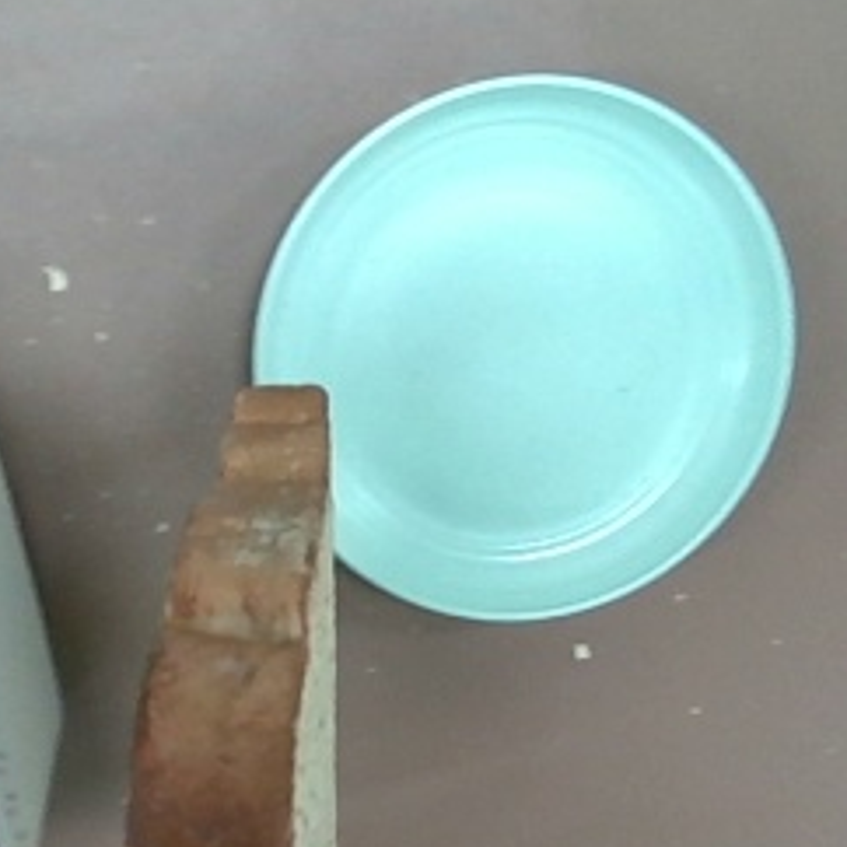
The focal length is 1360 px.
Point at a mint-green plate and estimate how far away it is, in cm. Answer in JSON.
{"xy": [537, 299], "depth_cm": 50.3}
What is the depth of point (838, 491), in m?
0.55
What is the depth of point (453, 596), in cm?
52.4
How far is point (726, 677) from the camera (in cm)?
56.7
